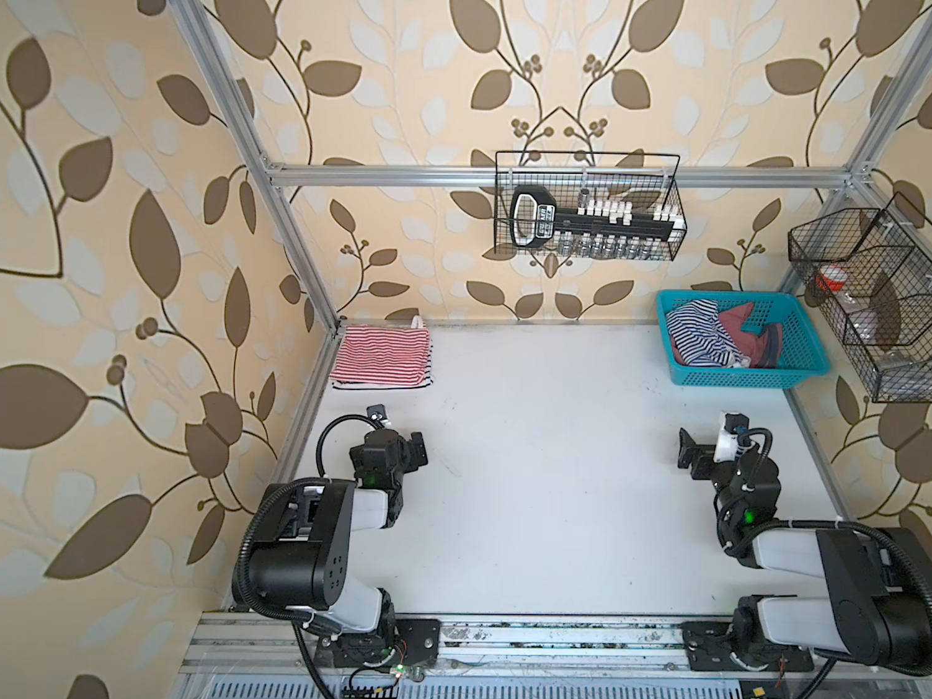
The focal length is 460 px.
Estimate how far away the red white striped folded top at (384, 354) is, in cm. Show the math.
Edge pixels: (336, 357), (432, 350)
True size ~ 23.3 cm
Size in pixels = sqrt((432 - 336)**2 + (357 - 350)**2) = 96 px
Depth = focal length * true size / size in pixels = 460 * 23.3 / 96 = 111.6 cm
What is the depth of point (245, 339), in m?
0.901
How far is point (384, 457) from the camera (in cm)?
73.6
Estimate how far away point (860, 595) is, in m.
0.441
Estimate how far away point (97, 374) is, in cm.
60.2
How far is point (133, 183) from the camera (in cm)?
65.0
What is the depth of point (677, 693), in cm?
71.7
